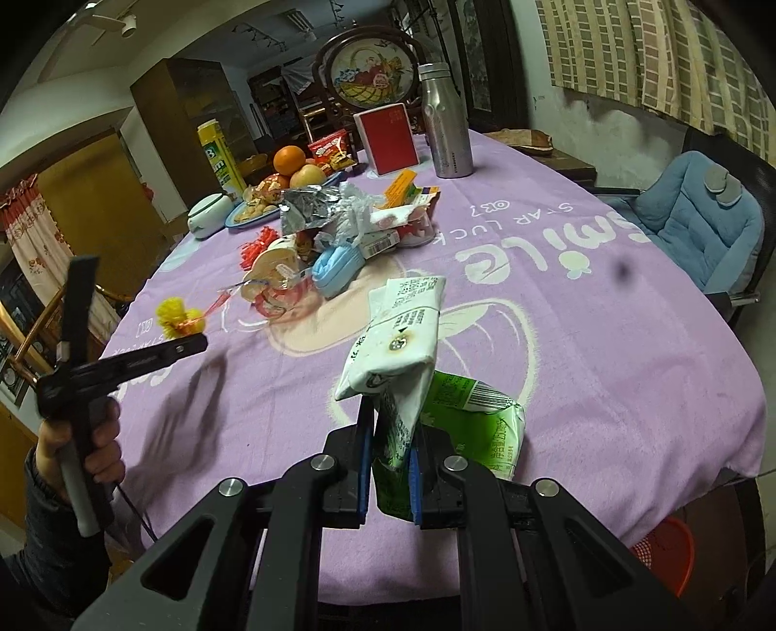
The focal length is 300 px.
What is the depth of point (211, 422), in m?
0.230
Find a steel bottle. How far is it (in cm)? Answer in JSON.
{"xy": [446, 126], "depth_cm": 39.4}
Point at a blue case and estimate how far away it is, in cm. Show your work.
Pixel: (337, 267)
Opposite edges: (320, 255), (351, 280)
Apparent size = √((351 - 320)² + (280 - 255)²) = 40 px
True size ≈ 4.3 cm
Distance = focal length × true size / apparent size = 300 × 4.3 / 40 = 32.2 cm
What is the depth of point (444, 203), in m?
0.394
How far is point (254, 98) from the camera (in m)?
3.412
